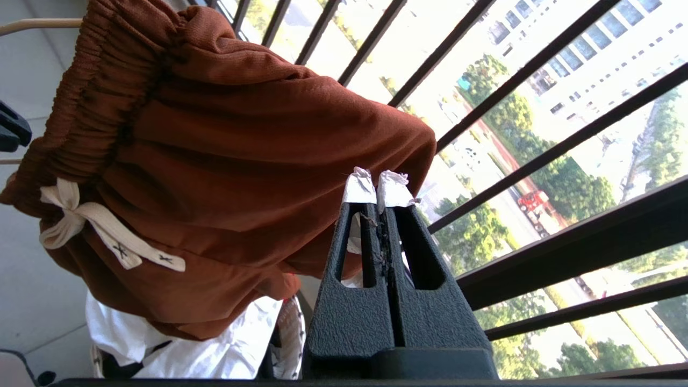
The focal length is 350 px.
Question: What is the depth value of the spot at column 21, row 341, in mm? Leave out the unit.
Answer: 760

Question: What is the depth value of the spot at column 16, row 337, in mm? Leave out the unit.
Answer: 761

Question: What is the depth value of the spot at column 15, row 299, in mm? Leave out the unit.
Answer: 793

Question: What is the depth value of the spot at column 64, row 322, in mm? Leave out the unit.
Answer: 808

